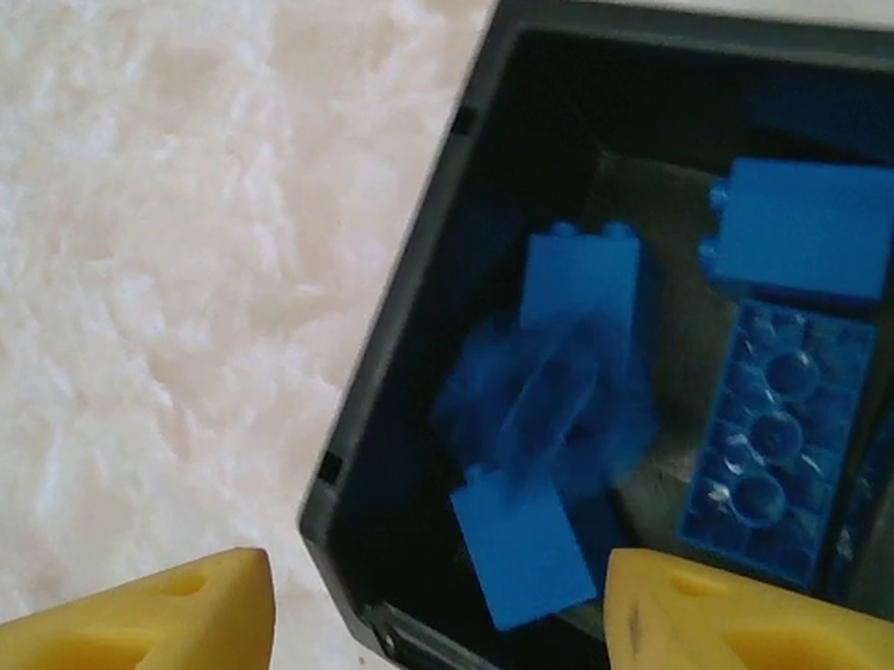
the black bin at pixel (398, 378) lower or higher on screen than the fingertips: higher
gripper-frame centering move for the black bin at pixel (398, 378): left 0.009 meters, down 0.021 meters
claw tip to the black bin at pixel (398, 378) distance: 0.089 meters
